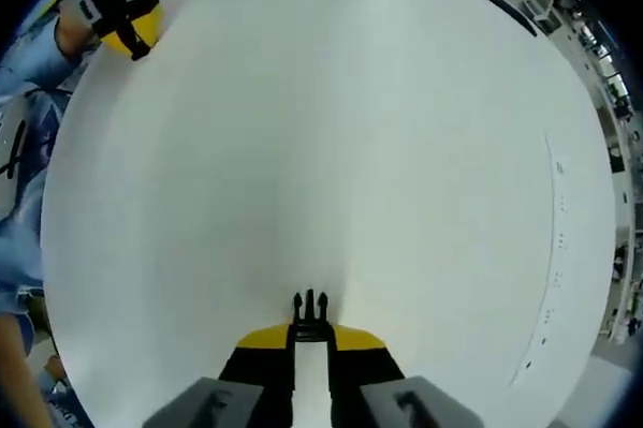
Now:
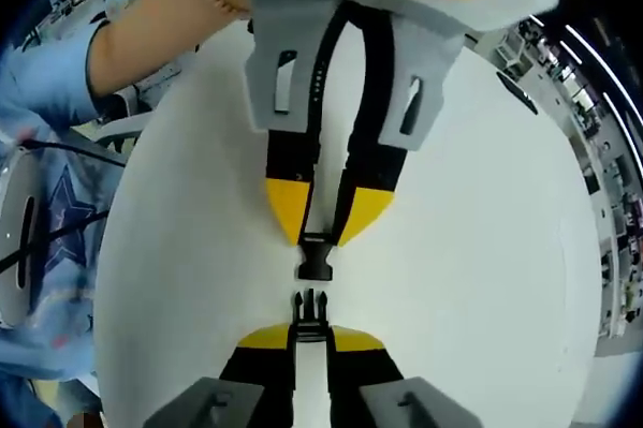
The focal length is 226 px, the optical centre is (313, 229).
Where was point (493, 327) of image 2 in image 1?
[319, 231]
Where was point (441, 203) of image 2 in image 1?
[243, 67]
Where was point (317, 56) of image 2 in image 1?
moved
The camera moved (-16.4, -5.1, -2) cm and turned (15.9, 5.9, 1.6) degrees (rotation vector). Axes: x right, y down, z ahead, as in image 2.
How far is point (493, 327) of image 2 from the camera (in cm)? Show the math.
In image 1: (319, 231)
Lens distortion: too large to triangulate
Depth by eye ~ 13.5 cm
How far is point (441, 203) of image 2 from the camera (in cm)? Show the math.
In image 1: (243, 67)
Lens distortion: too large to triangulate
Depth by eye ~ 15.8 cm
